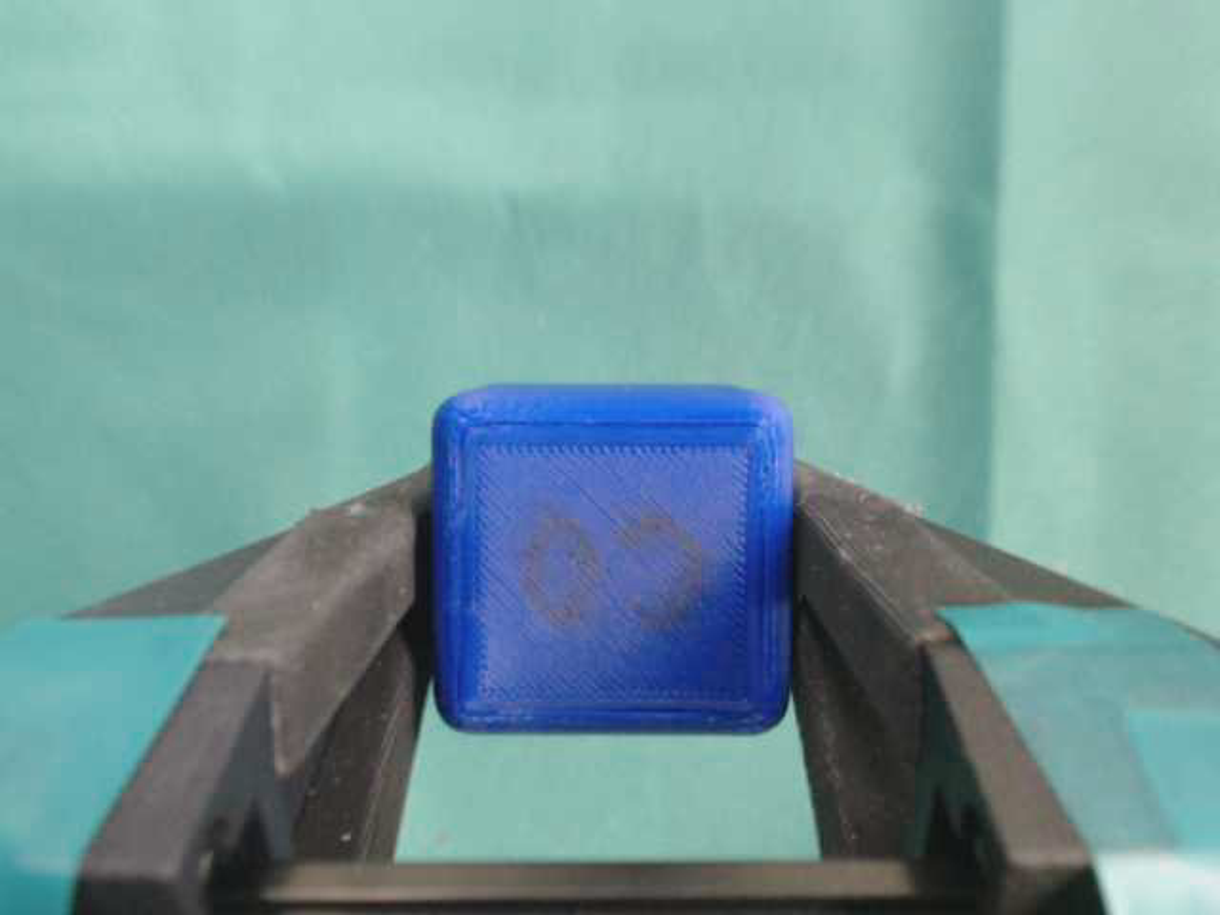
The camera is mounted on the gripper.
Q1. What's the blue block's width? [centimeters] Number only.
A1. 3.9

